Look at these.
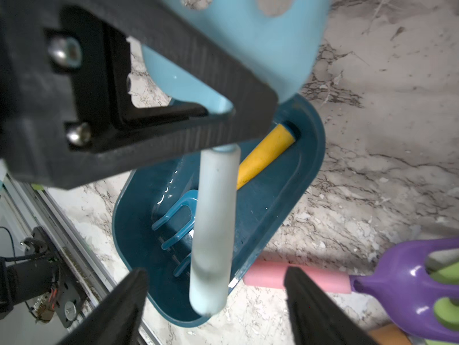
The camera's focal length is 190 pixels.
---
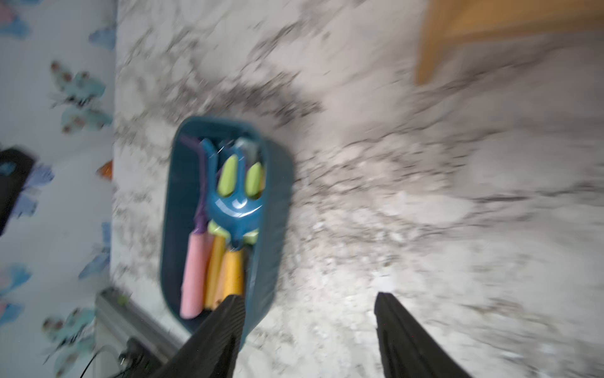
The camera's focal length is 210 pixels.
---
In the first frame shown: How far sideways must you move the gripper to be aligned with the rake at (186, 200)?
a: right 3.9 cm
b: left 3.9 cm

b

